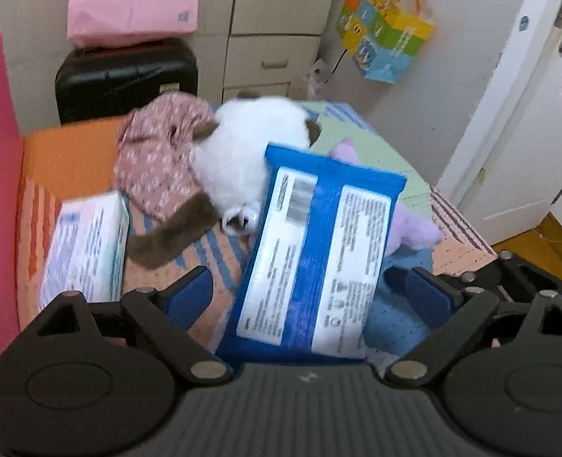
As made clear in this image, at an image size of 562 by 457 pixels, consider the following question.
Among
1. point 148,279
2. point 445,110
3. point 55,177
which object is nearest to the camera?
point 148,279

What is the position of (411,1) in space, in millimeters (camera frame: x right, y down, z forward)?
(302, -530, 630)

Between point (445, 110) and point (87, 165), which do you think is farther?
point (445, 110)

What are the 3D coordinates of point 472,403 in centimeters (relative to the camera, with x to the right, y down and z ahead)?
(3.2, 3.1, 4.6)

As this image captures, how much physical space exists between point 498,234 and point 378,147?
108.1 cm

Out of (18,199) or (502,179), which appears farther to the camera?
(502,179)

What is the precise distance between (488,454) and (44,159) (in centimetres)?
31.2

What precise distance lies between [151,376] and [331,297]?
0.390ft

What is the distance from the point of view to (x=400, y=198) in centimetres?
27.8

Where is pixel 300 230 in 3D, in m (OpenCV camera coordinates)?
(0.010, 0.001, 0.171)

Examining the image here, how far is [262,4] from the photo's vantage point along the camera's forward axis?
0.852m

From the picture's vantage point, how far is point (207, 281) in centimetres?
14.5

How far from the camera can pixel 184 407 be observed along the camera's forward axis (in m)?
0.049

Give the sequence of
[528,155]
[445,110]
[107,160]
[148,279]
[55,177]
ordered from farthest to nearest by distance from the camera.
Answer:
[528,155], [445,110], [107,160], [55,177], [148,279]

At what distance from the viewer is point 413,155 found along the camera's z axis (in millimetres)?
820

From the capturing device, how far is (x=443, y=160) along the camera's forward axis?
731 millimetres

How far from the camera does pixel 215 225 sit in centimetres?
22.2

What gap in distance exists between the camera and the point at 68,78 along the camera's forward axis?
58.6 centimetres

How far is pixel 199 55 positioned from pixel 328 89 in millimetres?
447

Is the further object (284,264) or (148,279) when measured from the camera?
(148,279)

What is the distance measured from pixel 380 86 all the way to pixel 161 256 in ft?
2.808

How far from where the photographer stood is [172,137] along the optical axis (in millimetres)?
232

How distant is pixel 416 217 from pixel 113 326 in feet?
0.599
